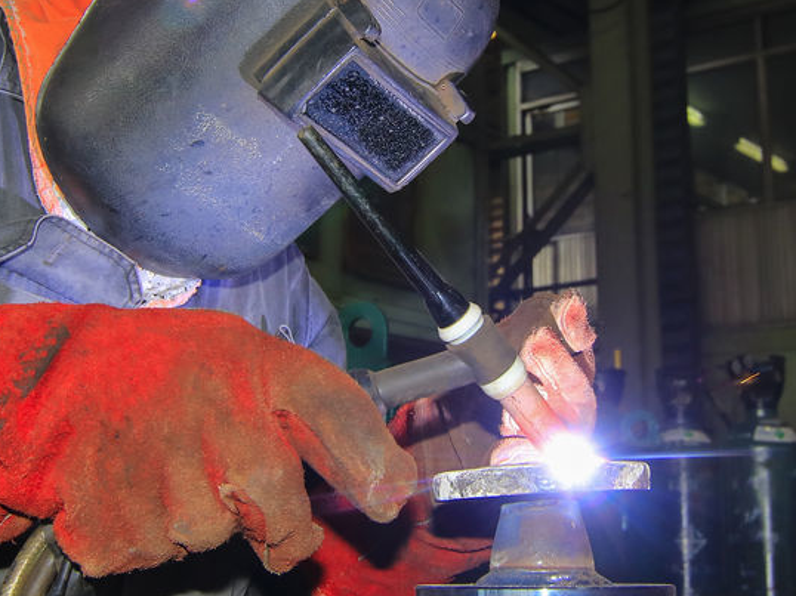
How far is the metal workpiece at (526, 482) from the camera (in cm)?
108.1
